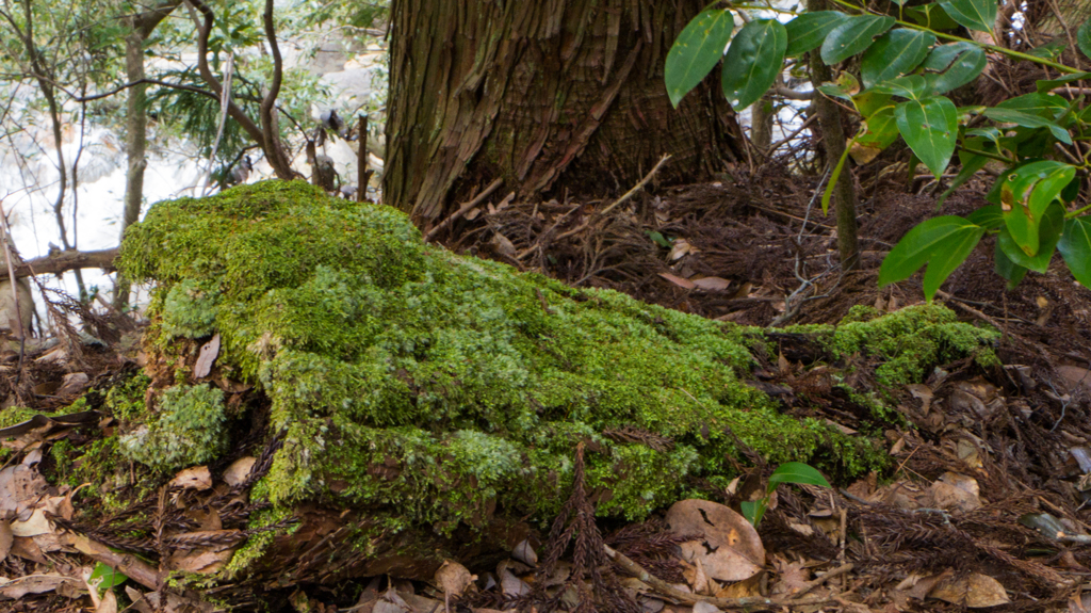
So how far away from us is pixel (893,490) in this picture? Depth: 75.9 cm.
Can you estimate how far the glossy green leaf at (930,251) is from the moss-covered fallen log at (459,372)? Best guess: 37.9 cm.
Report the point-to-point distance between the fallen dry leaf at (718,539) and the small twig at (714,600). 5.8 cm or so.
